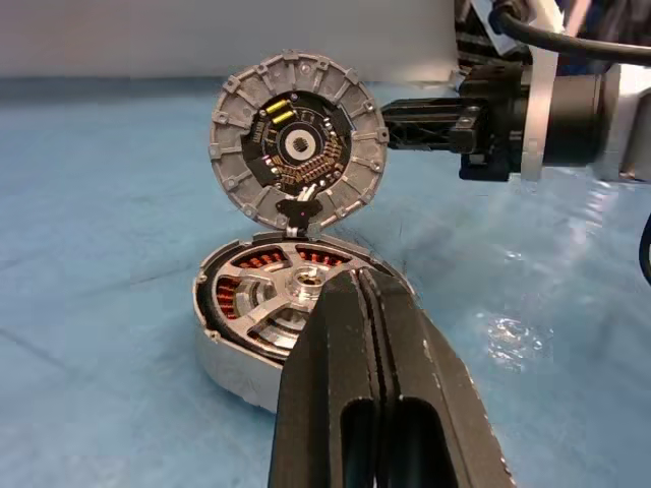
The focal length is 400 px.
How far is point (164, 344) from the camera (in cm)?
17.6
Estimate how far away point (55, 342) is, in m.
0.167
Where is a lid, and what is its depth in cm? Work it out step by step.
Position in the image: (299, 134)
Endpoints: (251, 67), (343, 217)
Size in the image = √((343 − 251)² + (217 − 67)²) = 176 px
Physical size ≈ 8.6 cm
Depth = focal length × physical size ÷ size in the image = 400 × 8.6 ÷ 176 = 19.5 cm
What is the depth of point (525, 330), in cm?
23.3
